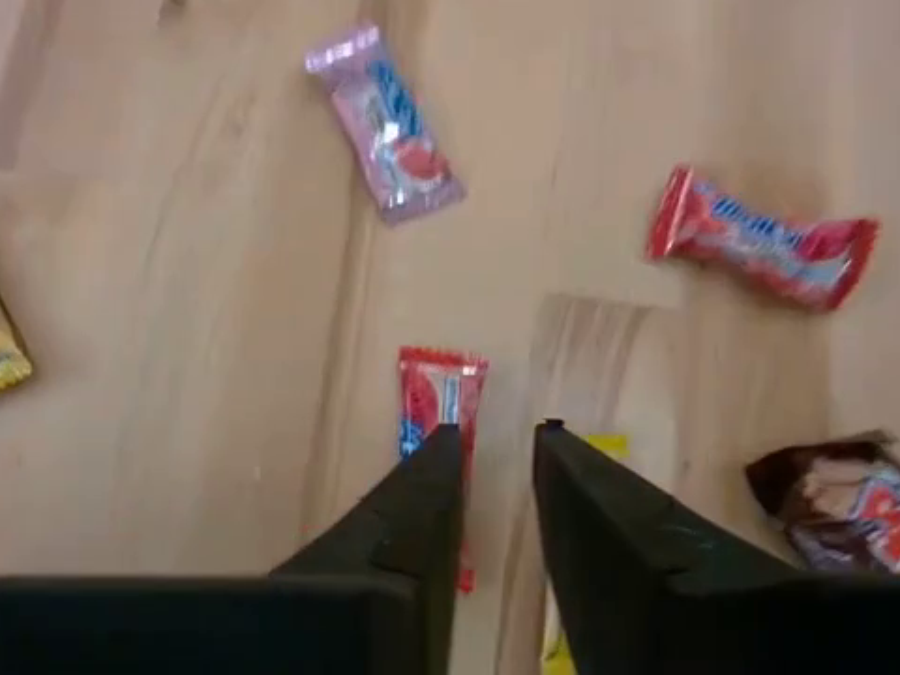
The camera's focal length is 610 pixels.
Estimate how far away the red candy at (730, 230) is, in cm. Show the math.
Real span ≈ 5.8 cm
Opposite edges: (659, 210), (862, 269)
Span in pixels = sqrt((862 - 659)^2 + (269 - 210)^2) = 211 px
Depth = focal length * real span / span in pixels = 610 * 5.8 / 211 = 16.8 cm
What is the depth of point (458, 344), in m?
0.175
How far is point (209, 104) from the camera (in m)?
0.190
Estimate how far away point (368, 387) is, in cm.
17.2
